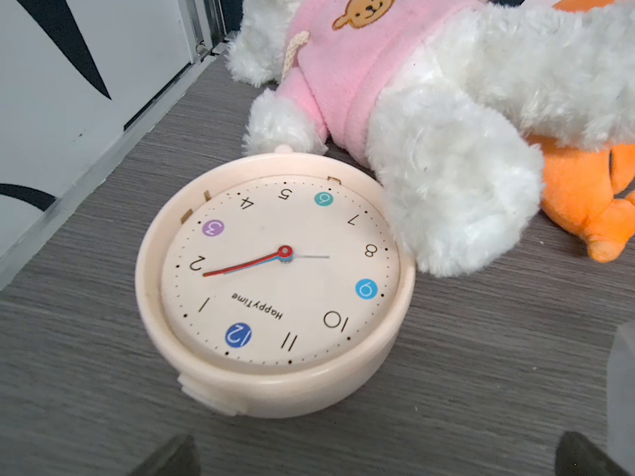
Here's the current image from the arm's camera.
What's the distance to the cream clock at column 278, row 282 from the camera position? In camera coordinates, the cream clock at column 278, row 282 has a depth of 0.166 meters.
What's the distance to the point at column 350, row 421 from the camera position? In camera coordinates, the point at column 350, row 421 has a depth of 0.158 meters.
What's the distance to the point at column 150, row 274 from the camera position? In camera coordinates, the point at column 150, row 274 has a depth of 0.167 meters.
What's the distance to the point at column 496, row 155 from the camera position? In camera coordinates, the point at column 496, row 155 has a depth of 0.132 meters.
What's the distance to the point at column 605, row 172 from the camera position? In camera coordinates, the point at column 605, row 172 has a depth of 0.184 meters.
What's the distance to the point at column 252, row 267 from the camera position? In camera coordinates, the point at column 252, row 267 has a depth of 0.171 meters.
